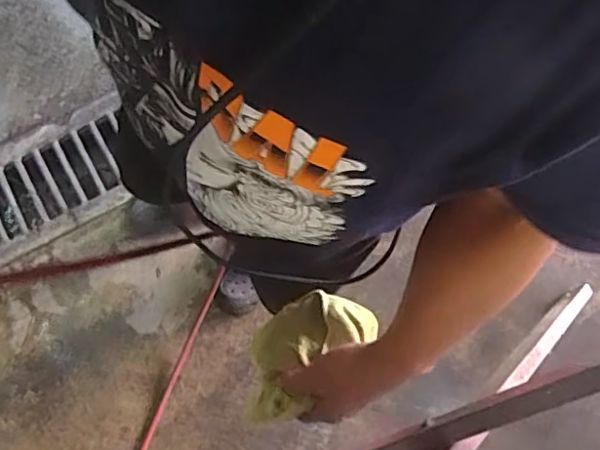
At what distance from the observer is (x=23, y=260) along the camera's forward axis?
4.555ft

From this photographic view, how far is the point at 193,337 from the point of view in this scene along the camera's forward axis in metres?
1.33

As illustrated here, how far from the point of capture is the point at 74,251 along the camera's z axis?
139.3cm

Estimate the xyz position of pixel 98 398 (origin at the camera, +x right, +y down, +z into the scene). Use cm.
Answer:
(-45.2, 38.3, 130.8)

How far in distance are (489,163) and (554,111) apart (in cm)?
4.5

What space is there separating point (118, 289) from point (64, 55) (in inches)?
26.07

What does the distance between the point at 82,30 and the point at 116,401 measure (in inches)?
38.34

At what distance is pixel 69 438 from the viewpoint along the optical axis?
4.237 feet

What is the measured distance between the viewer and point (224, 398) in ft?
4.33

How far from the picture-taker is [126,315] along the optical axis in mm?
1354

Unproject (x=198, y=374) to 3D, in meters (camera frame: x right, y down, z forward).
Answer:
(-0.230, 0.331, 1.320)

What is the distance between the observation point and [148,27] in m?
0.29

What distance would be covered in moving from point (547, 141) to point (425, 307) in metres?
0.27

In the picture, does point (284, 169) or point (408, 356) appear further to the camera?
point (408, 356)

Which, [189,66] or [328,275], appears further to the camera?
[328,275]

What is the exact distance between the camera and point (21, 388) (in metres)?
1.31

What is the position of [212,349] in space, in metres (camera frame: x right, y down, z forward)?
(-0.202, 0.280, 1.334)

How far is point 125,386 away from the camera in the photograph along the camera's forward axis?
1317mm

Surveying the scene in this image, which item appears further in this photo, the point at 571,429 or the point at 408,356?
the point at 571,429

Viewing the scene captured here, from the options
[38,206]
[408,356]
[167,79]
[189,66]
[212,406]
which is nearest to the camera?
[189,66]

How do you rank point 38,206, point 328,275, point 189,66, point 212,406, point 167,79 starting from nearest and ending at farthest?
point 189,66
point 167,79
point 328,275
point 212,406
point 38,206

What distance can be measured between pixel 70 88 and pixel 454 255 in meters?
1.32

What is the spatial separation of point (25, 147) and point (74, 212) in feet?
0.74
